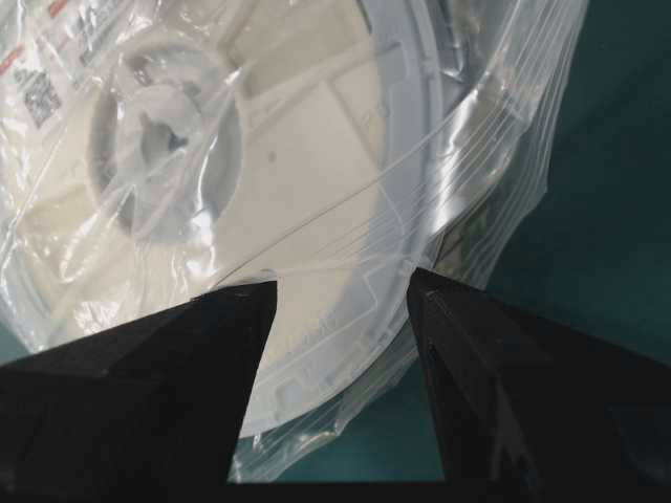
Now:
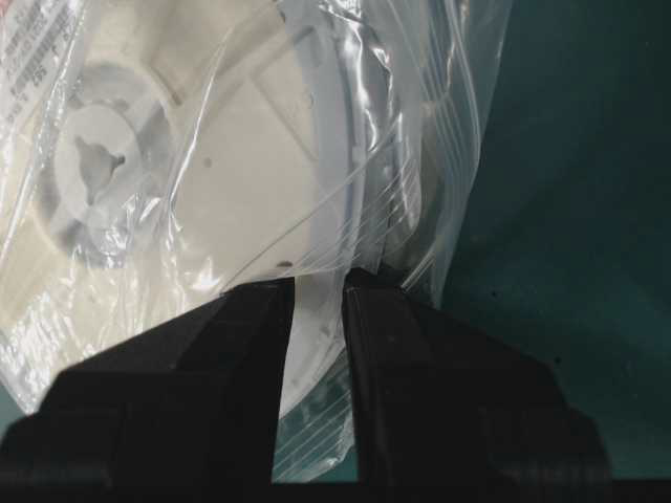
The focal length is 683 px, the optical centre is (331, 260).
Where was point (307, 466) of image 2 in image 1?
[307, 434]
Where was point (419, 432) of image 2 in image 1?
on the gripper
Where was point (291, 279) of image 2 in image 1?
moved
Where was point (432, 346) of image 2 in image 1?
on the gripper
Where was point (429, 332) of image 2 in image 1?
on the gripper
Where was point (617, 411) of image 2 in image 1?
on the gripper
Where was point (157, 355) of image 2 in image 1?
on the gripper
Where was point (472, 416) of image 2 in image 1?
on the gripper
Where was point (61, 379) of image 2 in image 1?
on the gripper
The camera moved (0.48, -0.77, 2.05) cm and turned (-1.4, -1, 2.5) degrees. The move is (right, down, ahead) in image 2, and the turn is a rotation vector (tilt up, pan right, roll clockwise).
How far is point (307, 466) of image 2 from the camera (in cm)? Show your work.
Match in image 1: (307, 434)
Lens distortion: small
With the camera's turn undone = (307, 434) rotated by (1.4, 1, -2.5) degrees = (326, 417)
Parallax in y = 417 - 466 = -49 px
Pixels from centre = 417 - 260 = 157 px
Depth = (focal length × move down - pixels from centre × move ahead) / parallax = (683 × (-0.77) - 157 × 2.05) / (-49) = (-525.91 - 321.85) / (-49) = -847.76 / (-49) = 17.3 cm
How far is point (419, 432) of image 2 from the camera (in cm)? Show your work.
Match in image 1: it moves with the camera, so can't triangulate
Depth by eye ≈ 7.6 cm
